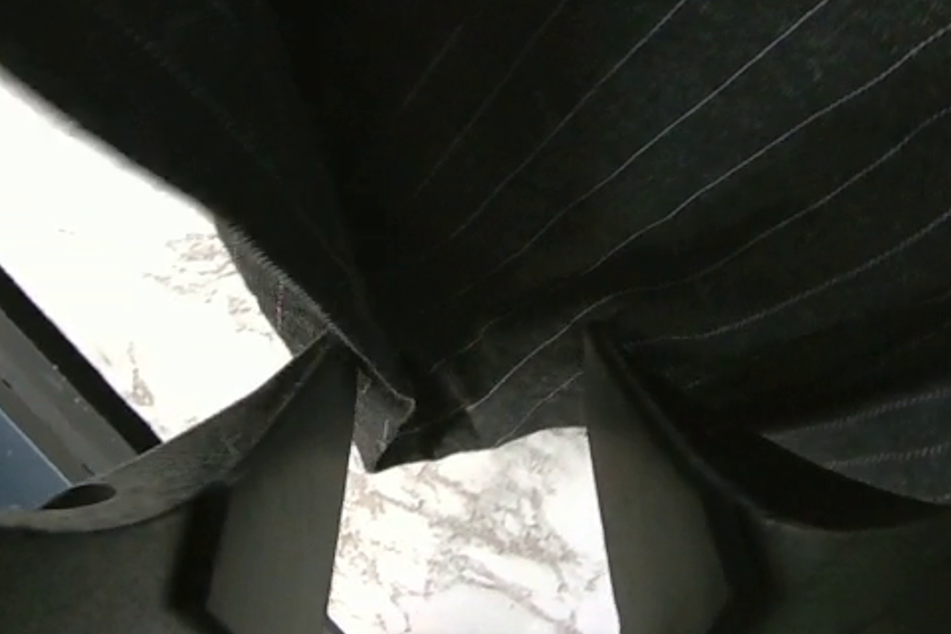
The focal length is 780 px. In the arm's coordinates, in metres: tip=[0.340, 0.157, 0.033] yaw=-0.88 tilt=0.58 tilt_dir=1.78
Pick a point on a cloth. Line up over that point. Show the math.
Cloth: pixel (712, 60)
Going straight down, the gripper lands at: (485, 328)
Offset right in the picture: about 0.036 m
Offset up in the picture: about 0.065 m
Picture right, in the arm's axes = (cos(yaw), sin(yaw)) = (cos(-0.88), sin(-0.88)) = (0.637, -0.771)
Picture up, in the arm's axes = (-sin(yaw), cos(yaw)) = (0.771, 0.637)
Move = offset right * picture right + offset up * picture up = 0.036 * (0.637, -0.771) + 0.065 * (0.771, 0.637) = (0.073, 0.014) m
Target = tip + move = (0.340, 0.157) + (0.073, 0.014) = (0.413, 0.171) m
Distance to move = sqrt(0.073^2 + 0.014^2) = 0.074 m
Already lined up (within 0.02 m)? 0.074 >= 0.02, so no
